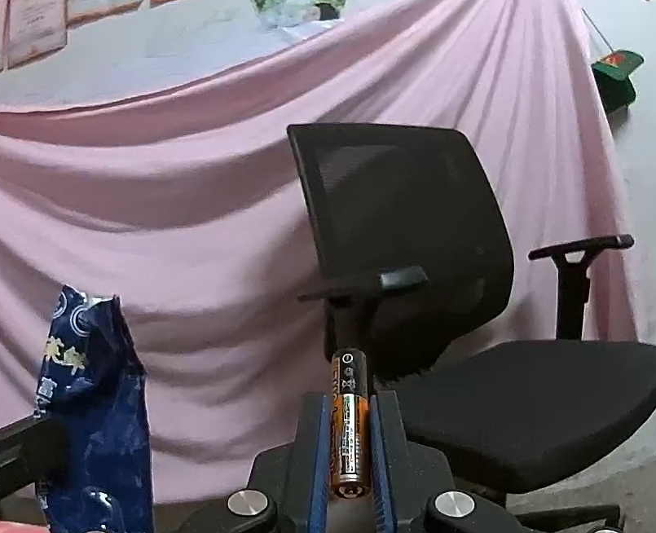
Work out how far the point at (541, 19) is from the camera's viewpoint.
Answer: 1058 millimeters, roughly.
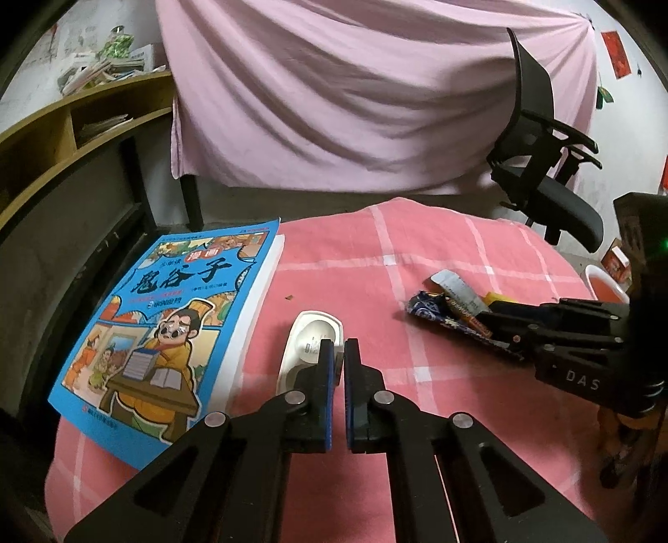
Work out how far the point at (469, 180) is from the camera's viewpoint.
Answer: 885 millimeters, roughly.
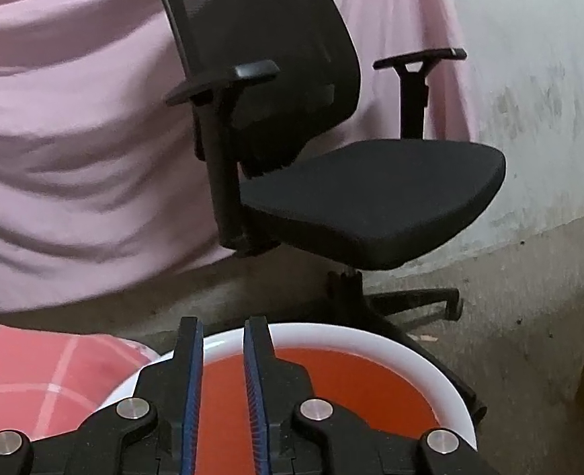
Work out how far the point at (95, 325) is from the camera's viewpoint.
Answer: 1124 millimeters, roughly.
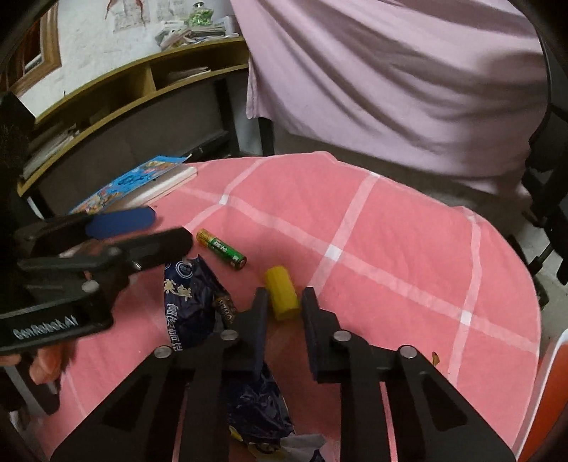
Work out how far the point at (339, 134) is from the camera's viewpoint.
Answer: 767 millimeters, roughly.
